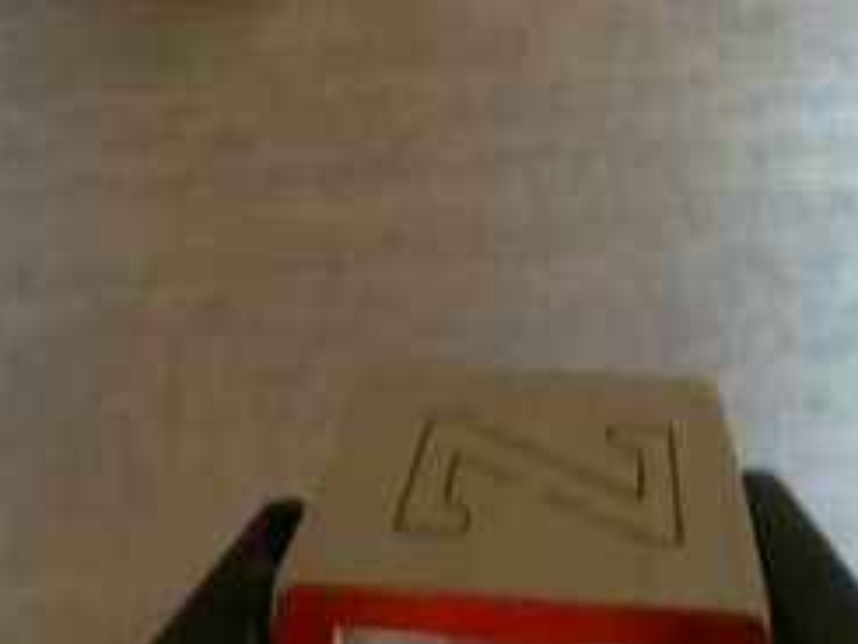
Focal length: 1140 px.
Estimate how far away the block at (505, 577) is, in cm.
6.9
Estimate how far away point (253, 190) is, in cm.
13.3
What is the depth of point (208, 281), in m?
0.14
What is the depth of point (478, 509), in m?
0.07
